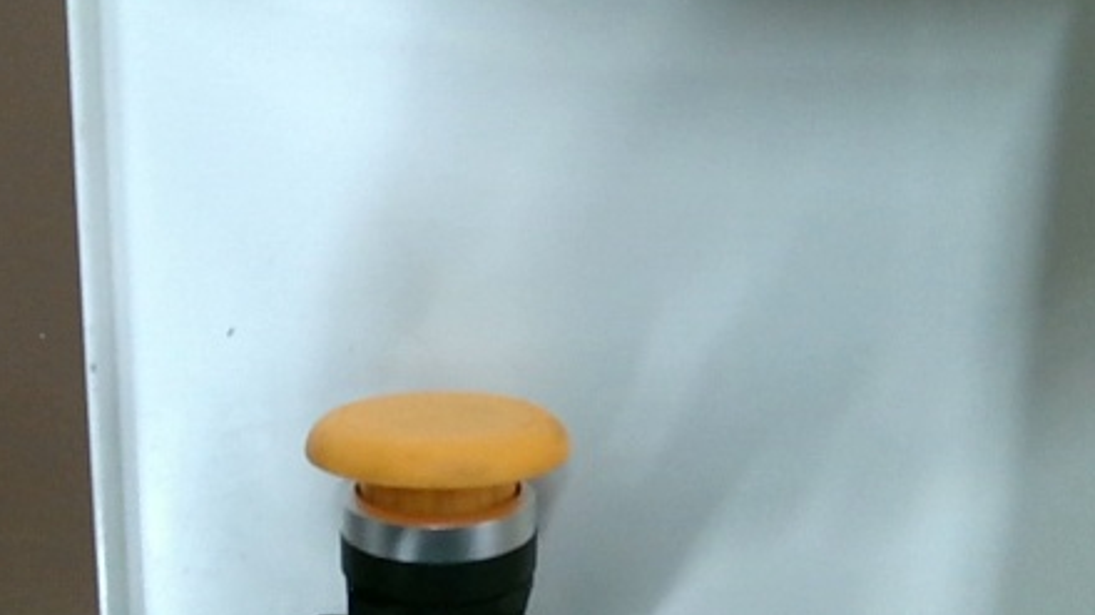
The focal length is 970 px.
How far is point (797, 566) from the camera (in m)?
0.165
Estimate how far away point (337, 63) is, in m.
0.153
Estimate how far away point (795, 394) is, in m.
0.161
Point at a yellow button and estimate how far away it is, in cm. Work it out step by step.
Pixel: (436, 441)
Opposite edges: (309, 458), (561, 458)
Span in pixels = 561 - 309 = 252 px
Real span ≈ 3.6 cm
Depth = focal length × real span / span in pixels = 970 × 3.6 / 252 = 13.9 cm
